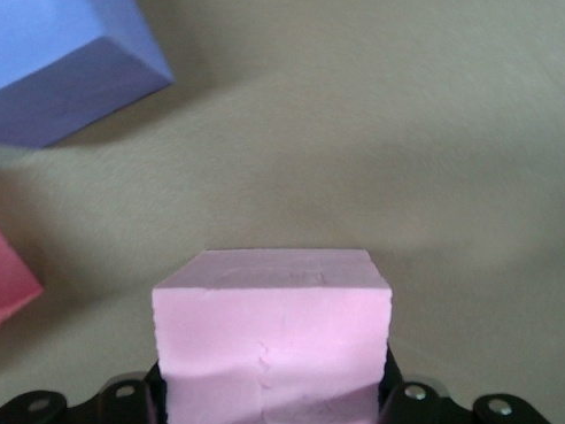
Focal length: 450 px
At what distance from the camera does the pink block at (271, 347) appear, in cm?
12.0 centimeters
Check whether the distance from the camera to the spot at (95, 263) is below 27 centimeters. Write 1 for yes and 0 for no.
1
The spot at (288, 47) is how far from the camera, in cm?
16.9 centimeters
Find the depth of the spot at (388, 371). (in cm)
12.7 centimeters
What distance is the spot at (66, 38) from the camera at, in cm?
11.4 centimeters
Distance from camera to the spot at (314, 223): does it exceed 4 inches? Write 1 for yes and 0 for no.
1
